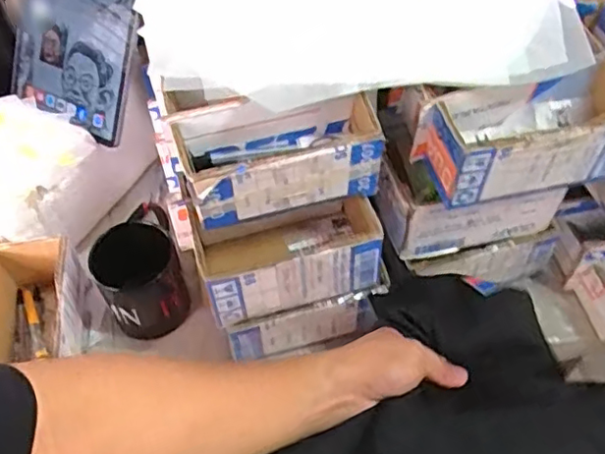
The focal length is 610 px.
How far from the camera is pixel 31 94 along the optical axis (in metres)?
0.700

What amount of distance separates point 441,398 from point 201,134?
0.932 ft

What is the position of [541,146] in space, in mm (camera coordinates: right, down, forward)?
(181, -61, 473)

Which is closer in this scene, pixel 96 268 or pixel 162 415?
pixel 162 415

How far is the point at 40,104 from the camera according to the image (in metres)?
0.676

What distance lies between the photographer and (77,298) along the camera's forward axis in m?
0.616

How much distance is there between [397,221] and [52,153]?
35.9 centimetres

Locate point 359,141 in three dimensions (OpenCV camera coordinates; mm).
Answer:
(43, -65, 465)

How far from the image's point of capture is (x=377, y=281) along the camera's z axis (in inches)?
21.97

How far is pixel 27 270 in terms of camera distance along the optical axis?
631mm

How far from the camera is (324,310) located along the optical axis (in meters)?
0.560

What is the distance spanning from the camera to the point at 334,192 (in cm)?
50.3

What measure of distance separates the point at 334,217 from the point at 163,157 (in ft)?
0.576

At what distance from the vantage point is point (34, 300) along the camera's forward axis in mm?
637

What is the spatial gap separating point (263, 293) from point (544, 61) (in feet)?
0.952

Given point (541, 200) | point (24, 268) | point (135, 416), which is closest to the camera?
point (135, 416)

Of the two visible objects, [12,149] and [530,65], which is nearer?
[530,65]

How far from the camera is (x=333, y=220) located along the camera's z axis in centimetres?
60.0

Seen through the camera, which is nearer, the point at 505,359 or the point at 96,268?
the point at 505,359

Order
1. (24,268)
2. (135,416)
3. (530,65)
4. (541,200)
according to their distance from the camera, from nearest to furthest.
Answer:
(135,416) < (530,65) < (541,200) < (24,268)

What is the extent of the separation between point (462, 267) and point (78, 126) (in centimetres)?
42.8

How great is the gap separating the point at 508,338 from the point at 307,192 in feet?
0.672

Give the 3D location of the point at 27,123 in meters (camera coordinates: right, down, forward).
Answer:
(-0.302, -0.114, 0.658)
